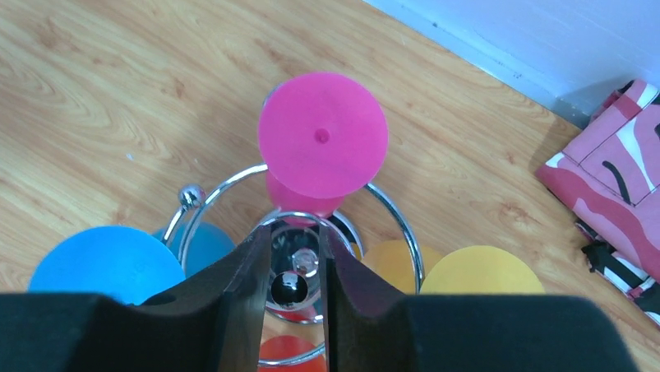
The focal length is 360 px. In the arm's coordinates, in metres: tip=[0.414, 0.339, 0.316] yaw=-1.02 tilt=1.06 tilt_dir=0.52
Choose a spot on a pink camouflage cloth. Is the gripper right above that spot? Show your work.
Pink camouflage cloth: pixel (600, 176)
Spot straight below the gripper: (293, 248)
Error right in the picture ≈ 0.360 m
Error up in the picture ≈ 0.082 m
Picture right, in the arm's axes = (cos(yaw), sin(yaw)) = (cos(-1.02), sin(-1.02)) = (0.523, -0.852)
Picture up, in the arm's axes = (-sin(yaw), cos(yaw)) = (0.852, 0.523)
Move = error right · picture right + error up · picture up = 0.360 · (0.523, -0.852) + 0.082 · (0.852, 0.523) = (0.258, -0.264) m
New position = tip + move = (0.414, 0.339) + (0.258, -0.264) = (0.672, 0.075) m
Distance to move = √(0.258² + (-0.264)²) = 0.369 m
Lined up (within 0.02 m)? 0.369 ≥ 0.02, so no
